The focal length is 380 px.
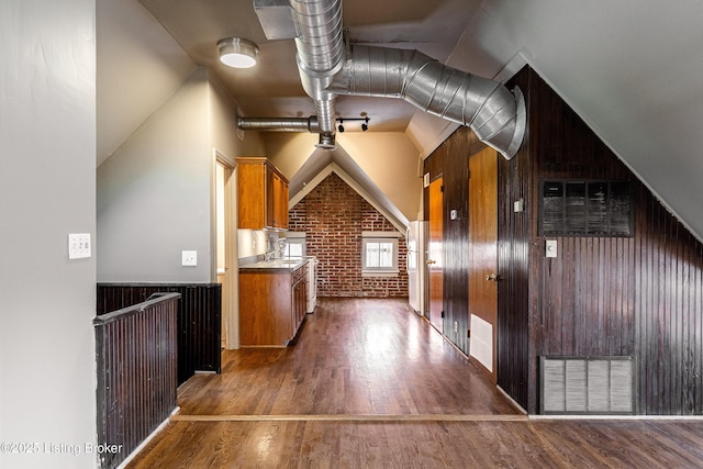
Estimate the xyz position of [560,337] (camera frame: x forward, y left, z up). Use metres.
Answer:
(2.64, -1.46, -0.72)

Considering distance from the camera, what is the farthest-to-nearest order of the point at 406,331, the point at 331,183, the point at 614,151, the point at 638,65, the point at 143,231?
the point at 331,183
the point at 406,331
the point at 143,231
the point at 614,151
the point at 638,65

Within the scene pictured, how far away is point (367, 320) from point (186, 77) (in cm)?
400

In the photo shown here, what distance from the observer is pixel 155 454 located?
217cm

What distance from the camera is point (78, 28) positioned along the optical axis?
173cm

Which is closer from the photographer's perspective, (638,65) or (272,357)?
(638,65)

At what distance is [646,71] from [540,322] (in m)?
1.63

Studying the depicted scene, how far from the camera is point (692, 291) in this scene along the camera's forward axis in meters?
2.67

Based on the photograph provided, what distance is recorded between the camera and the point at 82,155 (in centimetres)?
175

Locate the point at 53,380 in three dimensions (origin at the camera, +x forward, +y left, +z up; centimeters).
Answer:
(158, 125, -61)

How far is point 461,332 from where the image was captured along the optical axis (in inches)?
161

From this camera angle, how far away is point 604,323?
104 inches

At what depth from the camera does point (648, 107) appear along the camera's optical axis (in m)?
2.19

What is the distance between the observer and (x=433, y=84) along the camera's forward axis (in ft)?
8.96

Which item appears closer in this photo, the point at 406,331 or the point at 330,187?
the point at 406,331

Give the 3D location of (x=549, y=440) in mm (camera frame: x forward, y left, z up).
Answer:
(2330, -1223, -1274)

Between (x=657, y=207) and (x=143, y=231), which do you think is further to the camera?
(x=143, y=231)

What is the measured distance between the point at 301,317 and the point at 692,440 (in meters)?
3.97

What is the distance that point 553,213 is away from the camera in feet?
8.64

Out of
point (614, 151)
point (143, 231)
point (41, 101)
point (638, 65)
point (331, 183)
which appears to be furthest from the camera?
point (331, 183)

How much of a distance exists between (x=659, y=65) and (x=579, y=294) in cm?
147

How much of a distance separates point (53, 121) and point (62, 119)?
0.18 feet

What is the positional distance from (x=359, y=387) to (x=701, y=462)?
7.02 feet
